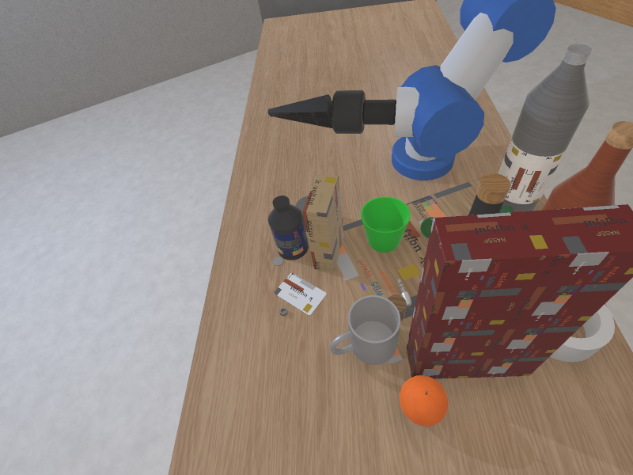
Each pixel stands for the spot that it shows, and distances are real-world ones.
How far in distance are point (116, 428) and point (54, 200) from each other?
161.7 centimetres

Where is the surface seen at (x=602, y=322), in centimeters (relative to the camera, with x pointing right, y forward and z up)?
(41.9, 53.4, -12.5)

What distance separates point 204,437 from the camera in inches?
21.30

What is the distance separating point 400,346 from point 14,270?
2283 mm

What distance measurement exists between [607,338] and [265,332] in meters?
0.517

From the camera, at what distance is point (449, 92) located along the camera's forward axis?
1.872ft

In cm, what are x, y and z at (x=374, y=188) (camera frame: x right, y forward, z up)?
(13.2, 82.7, 11.2)

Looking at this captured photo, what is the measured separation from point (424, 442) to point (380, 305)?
19.6 cm

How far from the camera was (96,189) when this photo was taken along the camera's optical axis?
2363 mm

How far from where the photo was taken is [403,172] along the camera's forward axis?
0.828m

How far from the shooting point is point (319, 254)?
0.661m

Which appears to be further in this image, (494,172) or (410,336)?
(494,172)

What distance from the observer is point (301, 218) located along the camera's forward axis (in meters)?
0.669

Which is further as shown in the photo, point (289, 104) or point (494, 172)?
point (494, 172)

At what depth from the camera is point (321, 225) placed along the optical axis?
0.592 meters

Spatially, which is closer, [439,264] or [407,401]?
[439,264]

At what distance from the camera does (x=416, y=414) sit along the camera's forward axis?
1.590 feet
